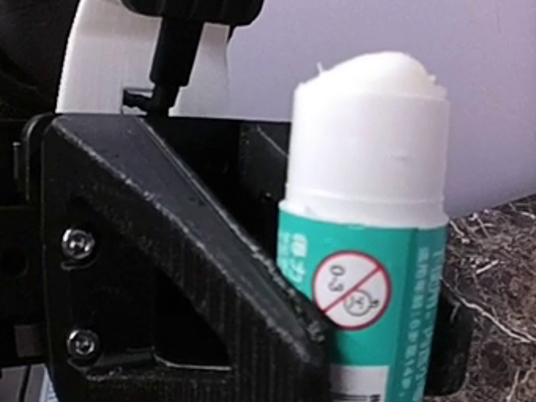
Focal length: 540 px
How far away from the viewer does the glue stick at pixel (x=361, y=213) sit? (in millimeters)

about 65 mm

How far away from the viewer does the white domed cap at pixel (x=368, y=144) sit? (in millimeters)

about 64 mm

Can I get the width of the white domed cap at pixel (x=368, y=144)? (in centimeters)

about 2.0 cm

